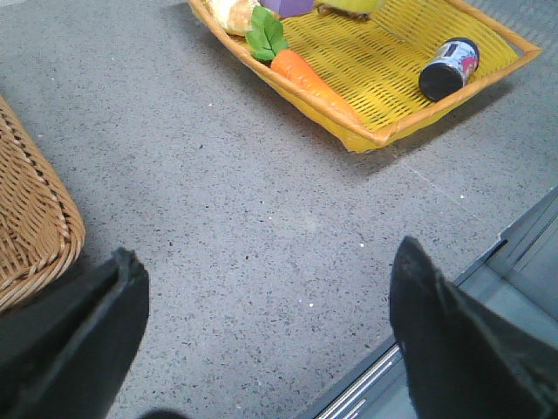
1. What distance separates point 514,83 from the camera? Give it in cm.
about 53.8 centimeters
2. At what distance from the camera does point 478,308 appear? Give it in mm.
about 81 millimeters
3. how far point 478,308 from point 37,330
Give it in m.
about 0.078 meters
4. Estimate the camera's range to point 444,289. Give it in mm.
about 87 millimeters
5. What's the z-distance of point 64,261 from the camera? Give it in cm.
about 24.9 centimeters
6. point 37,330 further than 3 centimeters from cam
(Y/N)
Y
